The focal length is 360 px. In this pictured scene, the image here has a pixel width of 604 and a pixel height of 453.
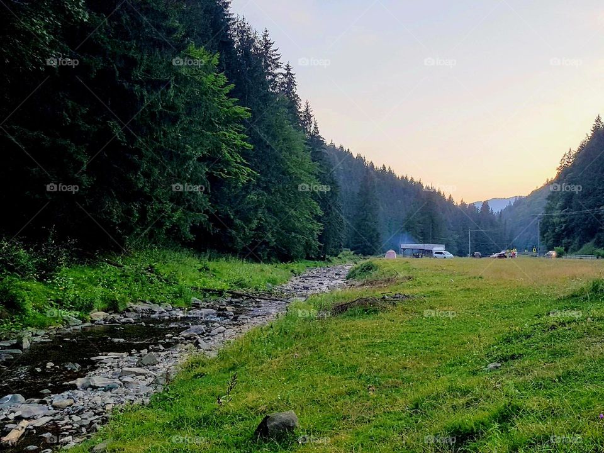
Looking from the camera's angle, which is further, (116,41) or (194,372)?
(116,41)

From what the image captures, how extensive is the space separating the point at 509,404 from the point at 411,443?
4.30ft

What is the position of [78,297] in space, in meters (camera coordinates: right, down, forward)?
(-8.08, 2.56, 13.16)

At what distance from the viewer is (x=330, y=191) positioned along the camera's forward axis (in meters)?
57.6

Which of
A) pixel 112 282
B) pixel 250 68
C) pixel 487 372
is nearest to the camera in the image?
pixel 487 372

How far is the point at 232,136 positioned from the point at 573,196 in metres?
67.5

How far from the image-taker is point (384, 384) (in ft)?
20.1

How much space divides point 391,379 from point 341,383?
859 millimetres

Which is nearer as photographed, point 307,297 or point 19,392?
point 19,392

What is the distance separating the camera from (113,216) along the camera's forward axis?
16406 millimetres

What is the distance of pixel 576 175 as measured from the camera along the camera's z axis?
67062 millimetres

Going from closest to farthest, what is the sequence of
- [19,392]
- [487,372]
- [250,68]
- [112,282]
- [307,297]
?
1. [487,372]
2. [19,392]
3. [112,282]
4. [307,297]
5. [250,68]

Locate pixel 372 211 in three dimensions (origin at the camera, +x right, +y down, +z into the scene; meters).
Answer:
(15.01, -3.30, 77.69)

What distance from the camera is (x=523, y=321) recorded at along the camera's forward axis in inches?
337

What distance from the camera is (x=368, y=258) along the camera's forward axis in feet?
236

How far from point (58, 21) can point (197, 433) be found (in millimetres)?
13725

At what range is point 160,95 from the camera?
1788 centimetres

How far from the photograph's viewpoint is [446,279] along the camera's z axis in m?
19.8

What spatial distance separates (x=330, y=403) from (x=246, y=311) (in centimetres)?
1079

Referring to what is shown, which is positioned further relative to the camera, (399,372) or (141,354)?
(141,354)

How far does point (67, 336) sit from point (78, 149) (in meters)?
7.70

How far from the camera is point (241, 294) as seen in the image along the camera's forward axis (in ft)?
63.2

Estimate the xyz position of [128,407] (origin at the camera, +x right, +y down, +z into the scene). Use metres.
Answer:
(-3.10, 3.24, 6.50)
